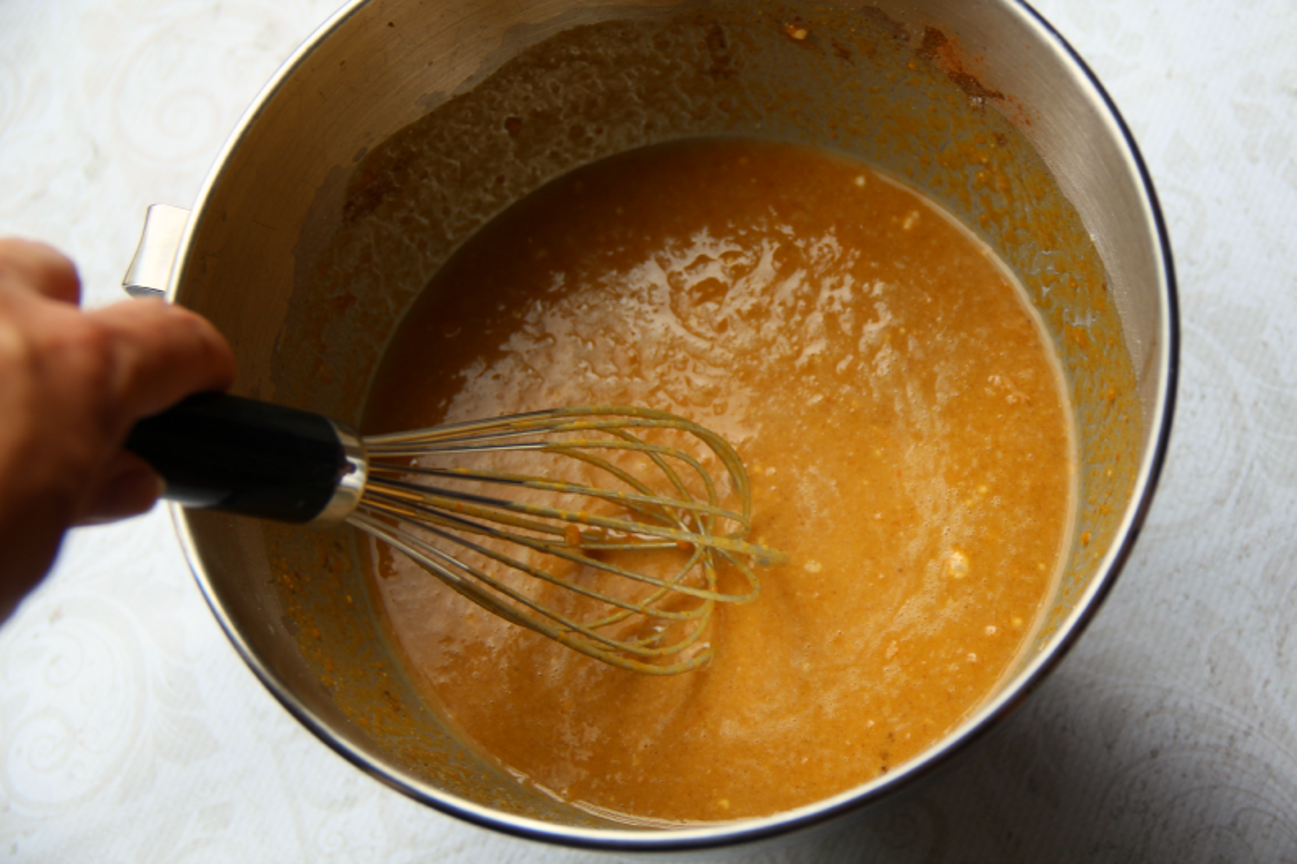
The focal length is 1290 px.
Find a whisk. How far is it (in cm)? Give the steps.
Pixel: (501, 516)
Opposite edges: (132, 433), (783, 560)
Size in pixels = sqrt((783 - 132)^2 + (560 - 433)^2) = 663 px
Real size ≈ 18.0 cm
Depth = focal length * real size / size in pixels = 1290 * 18.0 / 663 = 35.0 cm
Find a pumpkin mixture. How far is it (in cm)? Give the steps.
Pixel: (822, 441)
Opposite edges: (735, 140), (774, 811)
Size in pixels = sqrt((774 - 735)^2 + (811 - 140)^2) = 672 px
Real size ≈ 19.4 cm
Depth = focal length * real size / size in pixels = 1290 * 19.4 / 672 = 37.2 cm
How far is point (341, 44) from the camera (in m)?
0.332
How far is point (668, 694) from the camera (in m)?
0.354
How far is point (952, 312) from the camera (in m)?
0.381
